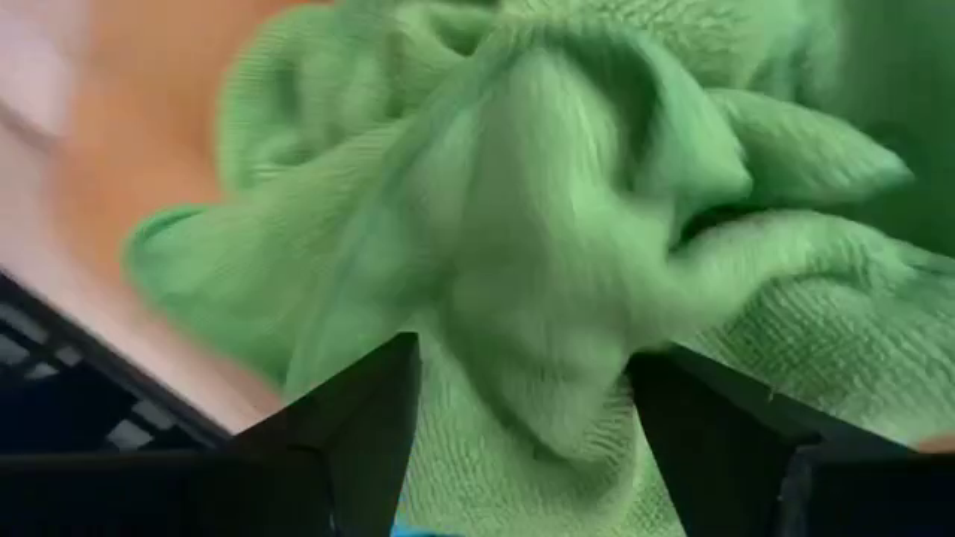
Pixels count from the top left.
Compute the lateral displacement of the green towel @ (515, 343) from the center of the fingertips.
0.4 centimeters left
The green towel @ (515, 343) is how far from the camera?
about 10.0 centimeters
